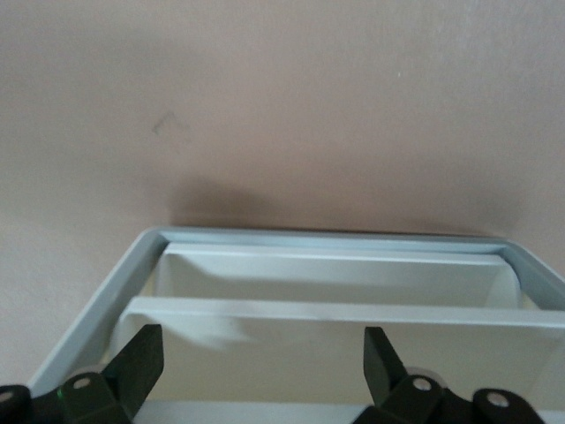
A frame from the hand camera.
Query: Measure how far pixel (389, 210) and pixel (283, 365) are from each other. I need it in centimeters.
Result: 13.2
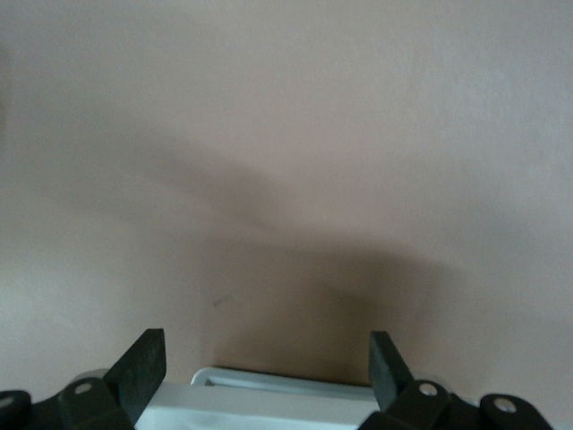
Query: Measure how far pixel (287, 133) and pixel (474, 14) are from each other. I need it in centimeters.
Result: 13.7
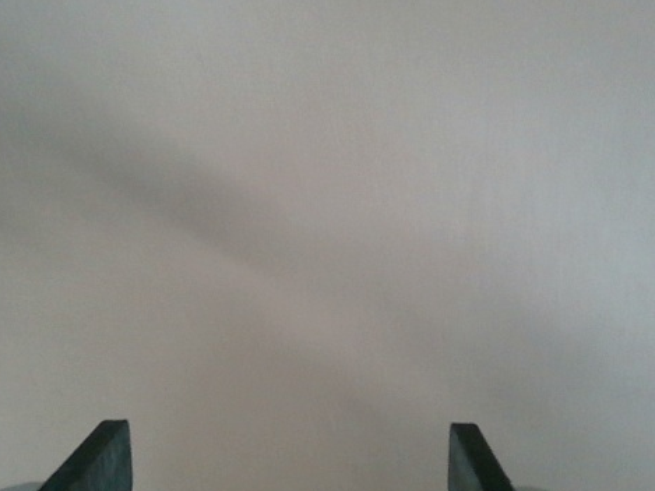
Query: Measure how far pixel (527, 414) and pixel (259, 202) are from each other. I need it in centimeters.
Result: 20.4
